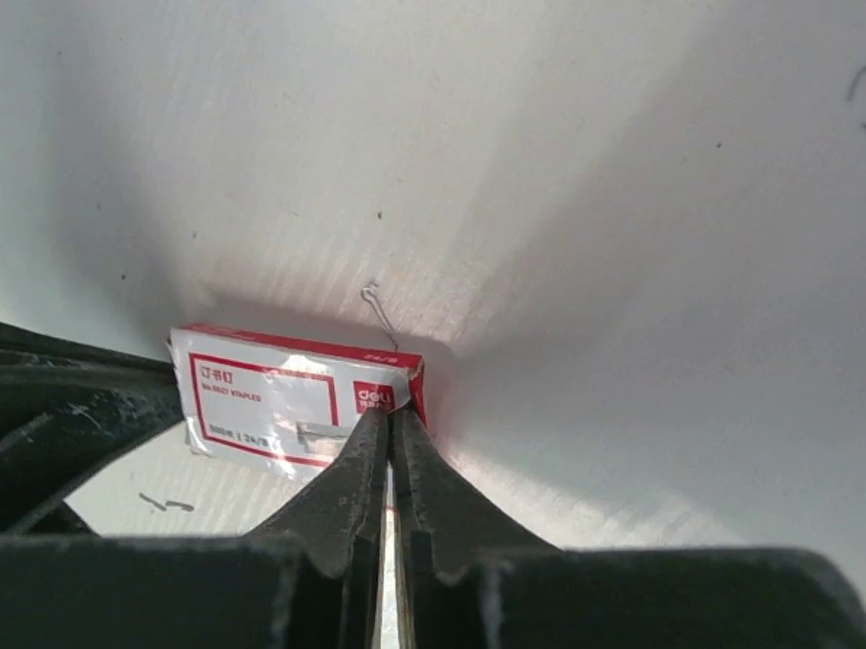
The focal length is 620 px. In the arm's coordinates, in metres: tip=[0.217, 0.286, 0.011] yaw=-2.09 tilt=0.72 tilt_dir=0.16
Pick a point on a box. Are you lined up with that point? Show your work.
Box: at (278, 406)
Going straight down, the gripper lands at: (404, 408)
Offset right in the picture ≈ -0.032 m
Offset up in the picture ≈ -0.003 m
Picture right, in the arm's axes = (cos(yaw), sin(yaw)) = (cos(-2.09), sin(-2.09)) = (-0.496, -0.868)
Picture up, in the arm's axes = (-sin(yaw), cos(yaw)) = (0.868, -0.496)
Move = offset right * picture right + offset up * picture up = -0.032 * (-0.496, -0.868) + (-0.003) * (0.868, -0.496) = (0.013, 0.029) m
Target = tip + move = (0.217, 0.286) + (0.013, 0.029) = (0.230, 0.315) m
Length of the move = sqrt(0.013^2 + 0.029^2) = 0.032 m
Lined up (within 0.02 m)? 0.032 >= 0.02, so no
